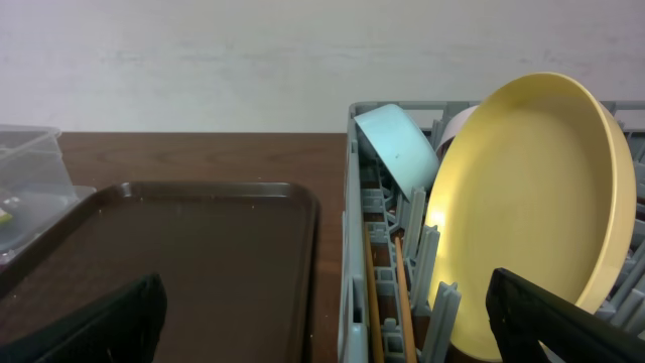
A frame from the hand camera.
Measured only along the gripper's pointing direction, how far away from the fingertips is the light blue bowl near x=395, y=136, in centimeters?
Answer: Along where the gripper points, the separation between its tips and the light blue bowl near x=395, y=136 is 24.4 cm.
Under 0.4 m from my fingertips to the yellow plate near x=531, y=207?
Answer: yes
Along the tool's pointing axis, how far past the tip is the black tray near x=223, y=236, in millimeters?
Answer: Depth-wise, along the approach, the black tray near x=223, y=236 lies in front of the fingers by 235 mm.
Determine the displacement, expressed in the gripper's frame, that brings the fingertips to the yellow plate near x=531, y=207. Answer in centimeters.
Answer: The fingertips will meet the yellow plate near x=531, y=207 after a gripper-frame move of 13.9 cm to the right, 3.4 cm down and 11.6 cm forward.
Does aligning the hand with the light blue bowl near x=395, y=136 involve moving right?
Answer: yes
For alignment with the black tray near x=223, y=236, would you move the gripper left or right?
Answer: Relative to my fingers, the black tray near x=223, y=236 is on my left.
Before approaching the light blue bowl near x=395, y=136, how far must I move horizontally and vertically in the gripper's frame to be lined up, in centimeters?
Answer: In the tool frame, pointing the fingers straight at the light blue bowl near x=395, y=136 calls for a shift of 7.4 cm to the right and 2.5 cm down.
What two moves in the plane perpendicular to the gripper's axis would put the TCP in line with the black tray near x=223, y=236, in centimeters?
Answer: Aligning the claw with the black tray near x=223, y=236 in the tool frame takes 10.9 cm to the left and 13.9 cm down.
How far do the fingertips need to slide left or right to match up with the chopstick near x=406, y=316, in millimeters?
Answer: To line the gripper up with the chopstick near x=406, y=316, it needs to move 68 mm to the right.
